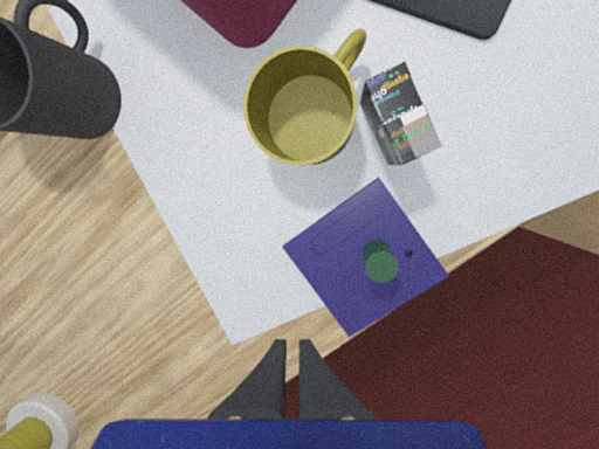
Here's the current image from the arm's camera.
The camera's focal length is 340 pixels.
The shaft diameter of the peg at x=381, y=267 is 28 mm.
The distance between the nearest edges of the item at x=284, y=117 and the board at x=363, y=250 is 43 mm.
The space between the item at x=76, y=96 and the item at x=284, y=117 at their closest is 162 mm.
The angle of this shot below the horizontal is 77°.
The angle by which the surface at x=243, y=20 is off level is 90°.
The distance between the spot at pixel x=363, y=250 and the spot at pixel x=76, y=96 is 304 mm.
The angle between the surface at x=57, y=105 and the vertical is 0°.
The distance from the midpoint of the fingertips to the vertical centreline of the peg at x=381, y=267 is 56 mm.
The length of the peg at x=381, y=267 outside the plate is 52 mm.
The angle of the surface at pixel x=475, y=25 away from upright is 89°.
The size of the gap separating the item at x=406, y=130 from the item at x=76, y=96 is 255 mm.
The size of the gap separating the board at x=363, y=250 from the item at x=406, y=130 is 15 mm.
